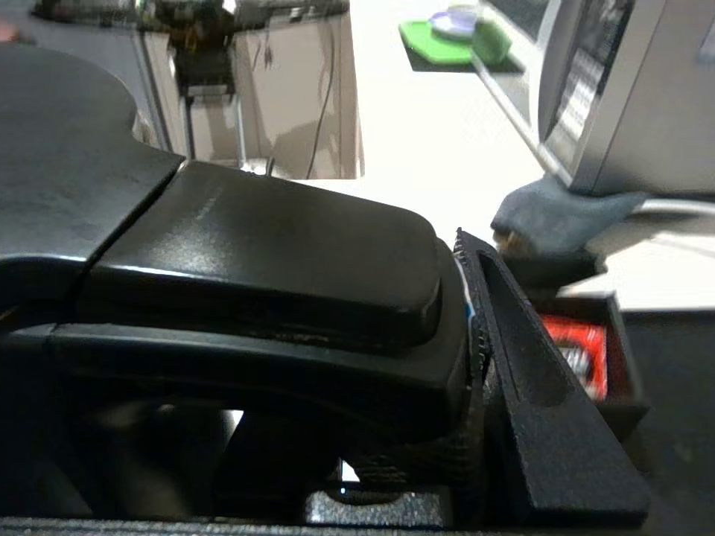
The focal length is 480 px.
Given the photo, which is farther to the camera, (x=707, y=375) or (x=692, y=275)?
(x=692, y=275)

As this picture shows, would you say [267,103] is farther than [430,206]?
Yes

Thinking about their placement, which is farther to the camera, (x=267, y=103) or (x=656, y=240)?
(x=267, y=103)

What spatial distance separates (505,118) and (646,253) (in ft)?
1.088

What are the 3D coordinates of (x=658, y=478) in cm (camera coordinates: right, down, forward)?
(21.0, 14.7, 33.0)

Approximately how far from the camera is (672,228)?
547 millimetres

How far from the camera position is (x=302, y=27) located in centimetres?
145.1

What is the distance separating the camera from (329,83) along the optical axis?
5.255 ft

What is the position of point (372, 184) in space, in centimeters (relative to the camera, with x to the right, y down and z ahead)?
(2.0, -10.3, 60.6)

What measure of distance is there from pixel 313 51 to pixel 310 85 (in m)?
0.112

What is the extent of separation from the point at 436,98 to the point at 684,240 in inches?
17.21

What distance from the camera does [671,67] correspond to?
0.464 meters

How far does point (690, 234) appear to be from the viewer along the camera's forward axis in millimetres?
539

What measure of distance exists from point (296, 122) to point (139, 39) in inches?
21.42

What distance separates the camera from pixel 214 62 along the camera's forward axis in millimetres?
1248

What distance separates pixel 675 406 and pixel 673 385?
0.020 m

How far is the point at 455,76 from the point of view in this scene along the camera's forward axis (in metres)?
0.868

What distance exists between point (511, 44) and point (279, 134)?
1.156 metres

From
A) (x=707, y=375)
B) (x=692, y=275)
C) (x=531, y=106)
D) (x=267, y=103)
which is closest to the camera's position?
(x=707, y=375)

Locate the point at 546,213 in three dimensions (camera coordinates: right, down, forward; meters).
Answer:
(0.199, -0.057, 0.505)

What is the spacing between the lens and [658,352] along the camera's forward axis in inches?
15.98

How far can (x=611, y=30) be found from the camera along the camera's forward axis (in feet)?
1.515

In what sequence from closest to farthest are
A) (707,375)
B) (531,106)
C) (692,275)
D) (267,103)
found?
(707,375)
(692,275)
(531,106)
(267,103)
